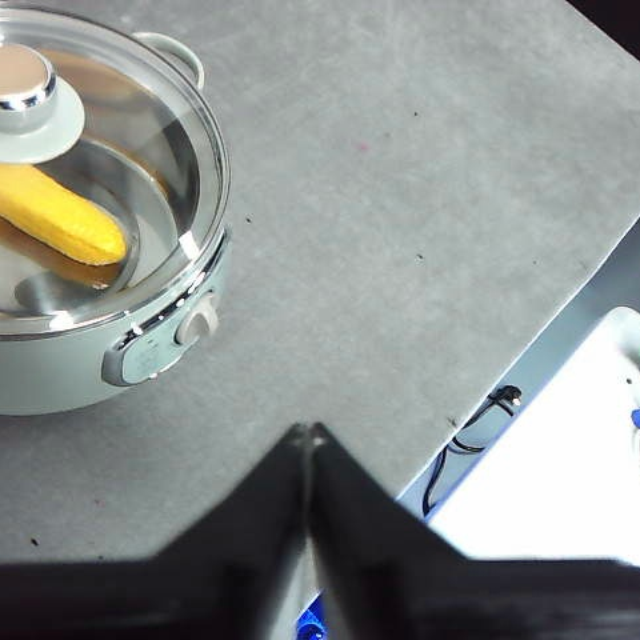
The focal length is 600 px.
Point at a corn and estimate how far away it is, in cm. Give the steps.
Pixel: (34, 204)
Opposite edges: (18, 229), (48, 177)
Apparent size = √((48 − 18)² + (229 − 177)²) = 60 px
True size ≈ 4.1 cm
Distance = focal length × true size ÷ apparent size = 600 × 4.1 ÷ 60 = 41.0 cm
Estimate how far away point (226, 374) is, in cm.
47.2
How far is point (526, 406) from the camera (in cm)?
54.4
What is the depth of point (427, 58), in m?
0.712
